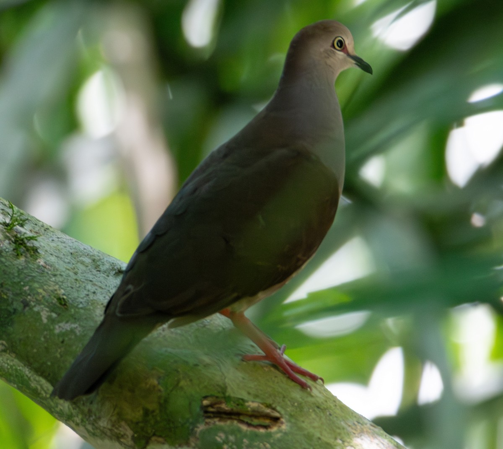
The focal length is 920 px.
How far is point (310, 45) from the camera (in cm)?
56.3
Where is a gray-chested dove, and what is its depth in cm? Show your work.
Position in the image: (239, 216)
Edge pixels: (73, 398), (357, 56)
Size in pixels = √((357 − 73)² + (398 − 56)²) = 445 px
Real size ≈ 24.0 cm
Distance from the camera = focal length × real size ÷ size in pixels = 920 × 24.0 ÷ 445 = 49.6 cm
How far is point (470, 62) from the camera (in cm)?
58.2
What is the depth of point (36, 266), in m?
0.514
